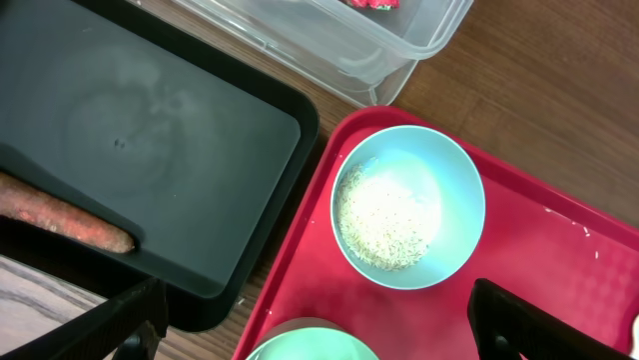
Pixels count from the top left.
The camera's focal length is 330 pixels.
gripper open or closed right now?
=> open
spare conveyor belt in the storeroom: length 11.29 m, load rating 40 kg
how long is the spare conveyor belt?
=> 11.29 m
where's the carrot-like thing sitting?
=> The carrot-like thing is in the black tray.
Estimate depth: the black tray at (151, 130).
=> approx. 25.4 cm
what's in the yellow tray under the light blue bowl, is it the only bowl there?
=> tray is red, not yellow; there's also a green bowl
